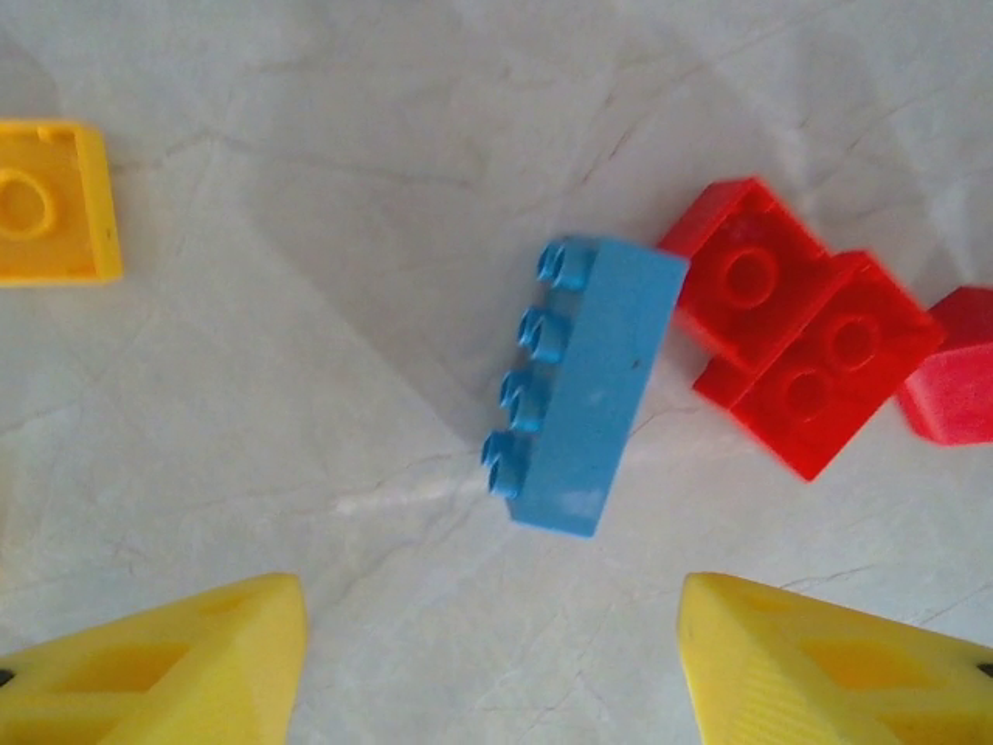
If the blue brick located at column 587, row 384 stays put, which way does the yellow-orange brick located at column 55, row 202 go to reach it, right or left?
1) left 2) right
2
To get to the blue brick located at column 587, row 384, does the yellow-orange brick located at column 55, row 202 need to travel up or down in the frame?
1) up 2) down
2
